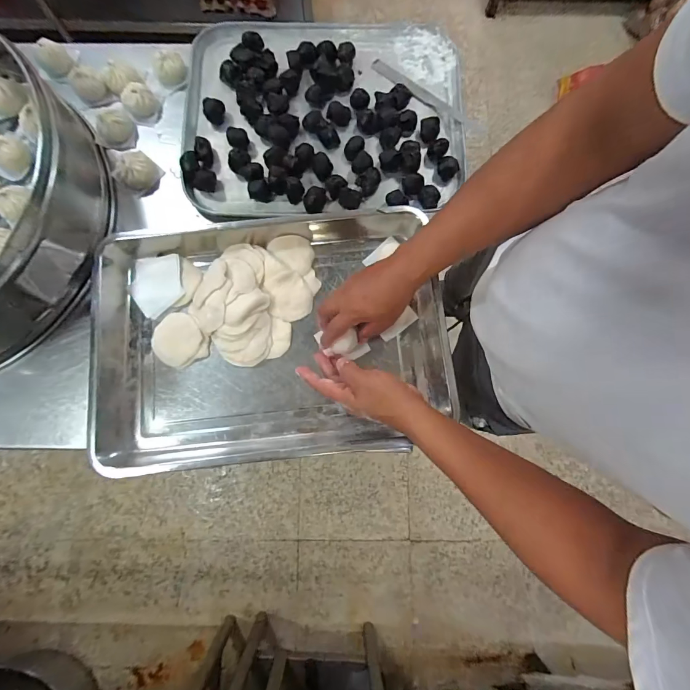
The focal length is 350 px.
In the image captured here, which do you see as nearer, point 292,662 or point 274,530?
point 292,662

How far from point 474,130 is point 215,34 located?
130.1 centimetres

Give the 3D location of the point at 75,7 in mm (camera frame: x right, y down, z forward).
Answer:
(-1052, -1315, 1368)

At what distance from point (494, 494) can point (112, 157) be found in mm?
753

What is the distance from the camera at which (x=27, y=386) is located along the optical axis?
0.517 meters

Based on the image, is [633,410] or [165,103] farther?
[165,103]

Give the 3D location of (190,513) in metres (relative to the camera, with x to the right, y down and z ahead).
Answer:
(-0.567, 0.619, 1.286)

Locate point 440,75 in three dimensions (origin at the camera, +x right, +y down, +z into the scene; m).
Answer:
(0.163, -0.461, 0.600)

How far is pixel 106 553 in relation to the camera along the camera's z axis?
1.242 metres

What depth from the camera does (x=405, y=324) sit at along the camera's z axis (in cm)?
53.8

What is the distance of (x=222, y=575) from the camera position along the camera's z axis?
48.64 inches

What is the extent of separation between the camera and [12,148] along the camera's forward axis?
1.753 feet

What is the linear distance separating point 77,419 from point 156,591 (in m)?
1.074

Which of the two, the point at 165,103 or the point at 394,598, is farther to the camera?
the point at 394,598

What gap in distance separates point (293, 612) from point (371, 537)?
361mm

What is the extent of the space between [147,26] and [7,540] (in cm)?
202.9

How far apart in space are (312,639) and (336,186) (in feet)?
4.661

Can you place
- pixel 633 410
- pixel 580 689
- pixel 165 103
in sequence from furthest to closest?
pixel 580 689 > pixel 165 103 > pixel 633 410

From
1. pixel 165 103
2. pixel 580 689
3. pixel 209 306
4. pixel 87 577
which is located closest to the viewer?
pixel 209 306

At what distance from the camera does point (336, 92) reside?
578 millimetres

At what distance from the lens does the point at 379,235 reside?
0.550 meters

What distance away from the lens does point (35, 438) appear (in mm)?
506

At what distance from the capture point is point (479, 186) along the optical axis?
1.212ft
